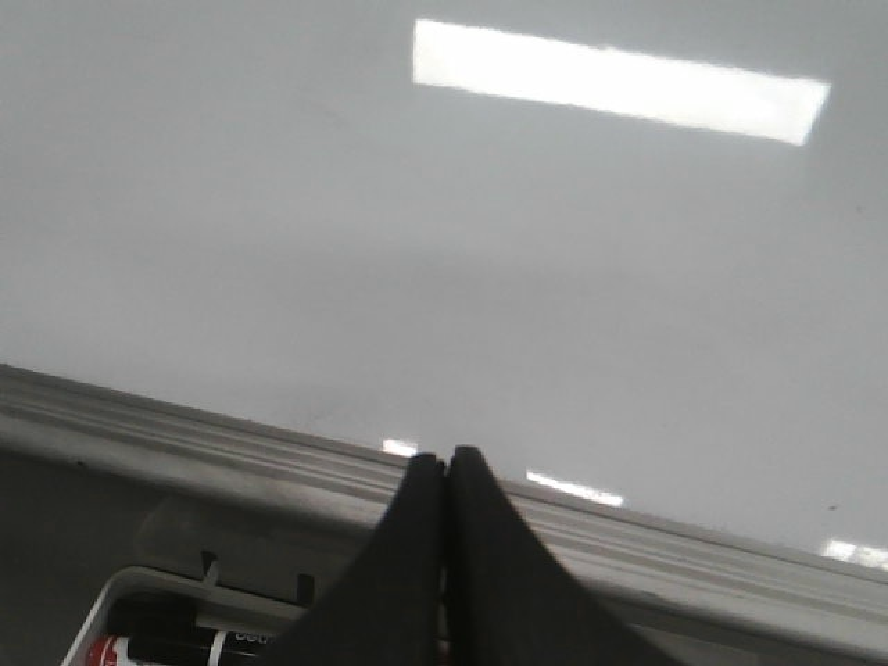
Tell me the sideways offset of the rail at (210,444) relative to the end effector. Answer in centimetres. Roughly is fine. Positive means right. -6
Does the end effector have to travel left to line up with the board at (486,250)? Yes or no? no
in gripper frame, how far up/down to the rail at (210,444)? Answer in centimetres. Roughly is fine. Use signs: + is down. 2
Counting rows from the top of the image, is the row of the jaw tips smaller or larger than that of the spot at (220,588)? smaller
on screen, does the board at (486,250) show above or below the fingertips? above
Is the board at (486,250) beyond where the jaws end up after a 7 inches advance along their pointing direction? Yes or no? no
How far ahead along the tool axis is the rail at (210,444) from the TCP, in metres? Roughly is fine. 0.06
